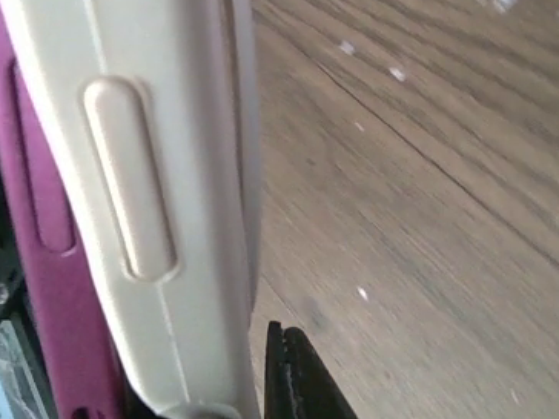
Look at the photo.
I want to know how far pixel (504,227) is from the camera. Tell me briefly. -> That's 245 millimeters.
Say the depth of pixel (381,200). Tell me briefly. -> About 278 millimeters.
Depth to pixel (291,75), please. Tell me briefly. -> Approximately 318 millimeters.
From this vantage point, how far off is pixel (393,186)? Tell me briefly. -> It's about 275 millimeters away.
